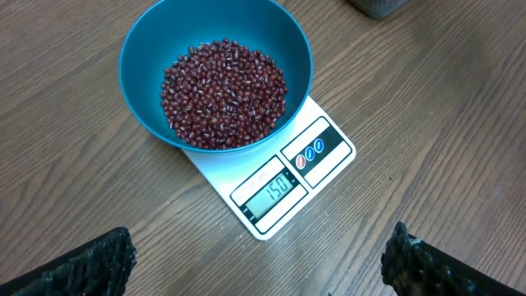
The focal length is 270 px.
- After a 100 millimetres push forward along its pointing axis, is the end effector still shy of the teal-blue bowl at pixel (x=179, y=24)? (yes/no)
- yes
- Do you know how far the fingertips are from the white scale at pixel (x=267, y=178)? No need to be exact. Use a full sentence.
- Distance from the claw tips to the white scale at pixel (x=267, y=178) is estimated at 19 centimetres.
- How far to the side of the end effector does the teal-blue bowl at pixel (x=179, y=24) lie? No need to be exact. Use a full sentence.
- The lateral shift required before the jaws line up with the teal-blue bowl at pixel (x=179, y=24) is 9 centimetres to the left.
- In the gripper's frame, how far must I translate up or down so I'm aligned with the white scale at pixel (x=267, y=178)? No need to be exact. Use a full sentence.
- The gripper's vertical error to the white scale at pixel (x=267, y=178), expressed in its own frame, is 8 centimetres down.
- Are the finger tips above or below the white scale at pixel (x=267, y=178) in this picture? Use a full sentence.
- In the picture, the finger tips are below the white scale at pixel (x=267, y=178).
